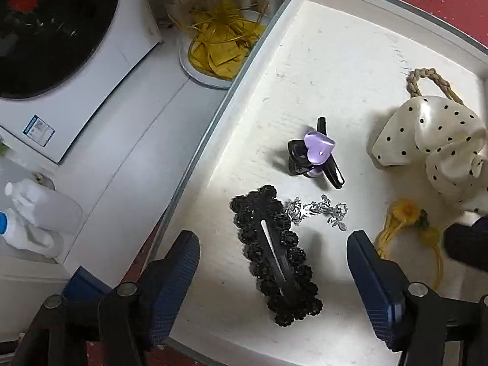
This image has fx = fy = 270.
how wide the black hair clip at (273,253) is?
The width across the black hair clip at (273,253) works out to 1.1 inches.
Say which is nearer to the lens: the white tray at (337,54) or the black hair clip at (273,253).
Of the white tray at (337,54) and the black hair clip at (273,253), the camera is closer to the black hair clip.
